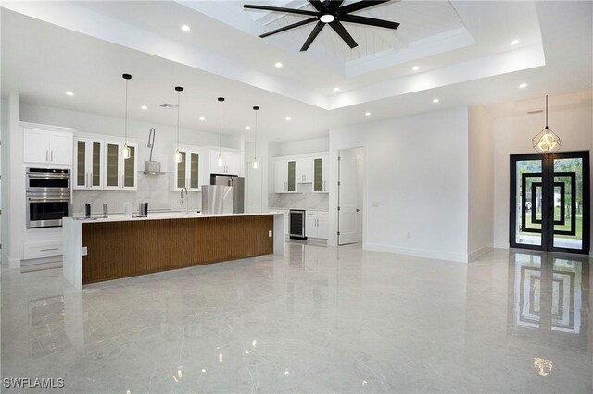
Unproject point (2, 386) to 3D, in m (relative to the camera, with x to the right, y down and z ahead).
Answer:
(-1.87, 1.20, 2.12)

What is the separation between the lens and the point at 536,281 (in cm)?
493

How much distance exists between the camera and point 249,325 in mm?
3145

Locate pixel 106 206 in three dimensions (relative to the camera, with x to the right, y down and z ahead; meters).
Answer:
(-2.81, 0.14, 4.92)

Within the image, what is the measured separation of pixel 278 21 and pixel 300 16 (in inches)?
28.8

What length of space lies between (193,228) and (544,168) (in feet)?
25.9

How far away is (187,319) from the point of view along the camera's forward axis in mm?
3281

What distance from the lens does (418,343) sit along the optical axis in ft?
9.12

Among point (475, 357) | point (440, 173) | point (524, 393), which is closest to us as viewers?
point (524, 393)

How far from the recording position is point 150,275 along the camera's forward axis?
5.09m

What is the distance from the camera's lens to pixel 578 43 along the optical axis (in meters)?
3.86

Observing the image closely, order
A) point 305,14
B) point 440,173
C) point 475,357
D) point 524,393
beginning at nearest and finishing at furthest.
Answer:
point 524,393 < point 475,357 < point 305,14 < point 440,173

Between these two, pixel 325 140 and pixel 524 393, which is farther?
pixel 325 140

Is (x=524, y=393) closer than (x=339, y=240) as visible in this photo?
Yes

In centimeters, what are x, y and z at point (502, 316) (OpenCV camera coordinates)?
(212, 123, 344)

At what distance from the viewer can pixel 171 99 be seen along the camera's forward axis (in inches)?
238

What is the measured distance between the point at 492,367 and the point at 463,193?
4.57 meters

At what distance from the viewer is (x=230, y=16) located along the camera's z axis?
3.97 meters

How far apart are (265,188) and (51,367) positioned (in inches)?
320

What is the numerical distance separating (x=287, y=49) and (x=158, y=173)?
15.4 feet

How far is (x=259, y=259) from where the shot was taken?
20.9ft

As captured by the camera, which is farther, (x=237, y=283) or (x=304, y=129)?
(x=304, y=129)

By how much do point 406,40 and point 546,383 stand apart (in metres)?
4.42
